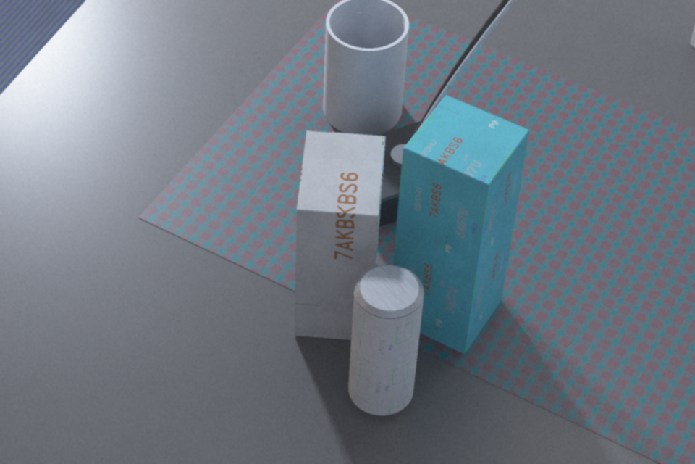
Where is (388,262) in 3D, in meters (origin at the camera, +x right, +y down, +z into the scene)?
(0.036, 0.026, 1.448)

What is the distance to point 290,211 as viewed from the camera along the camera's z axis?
1.484 m

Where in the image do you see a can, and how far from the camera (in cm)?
(384, 339), 125.9 cm

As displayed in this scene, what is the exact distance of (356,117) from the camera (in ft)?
5.033

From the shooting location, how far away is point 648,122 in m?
1.578

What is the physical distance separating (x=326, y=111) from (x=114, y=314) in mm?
302

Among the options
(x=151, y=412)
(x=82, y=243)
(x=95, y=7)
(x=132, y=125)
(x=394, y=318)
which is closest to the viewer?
(x=394, y=318)

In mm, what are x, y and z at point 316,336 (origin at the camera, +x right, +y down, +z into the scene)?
(-26, 88, 1387)

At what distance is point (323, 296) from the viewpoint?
53.07 inches

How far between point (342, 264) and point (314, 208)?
64 mm

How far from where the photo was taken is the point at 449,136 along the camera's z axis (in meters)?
1.262

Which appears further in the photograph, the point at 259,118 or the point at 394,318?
the point at 259,118

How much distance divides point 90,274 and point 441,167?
357 millimetres

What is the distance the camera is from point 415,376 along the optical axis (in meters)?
1.366

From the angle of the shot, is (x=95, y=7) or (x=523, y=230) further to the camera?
(x=95, y=7)

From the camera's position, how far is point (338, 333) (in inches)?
54.41

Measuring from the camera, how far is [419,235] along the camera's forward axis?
4.300ft

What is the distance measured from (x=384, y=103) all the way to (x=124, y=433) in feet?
1.342
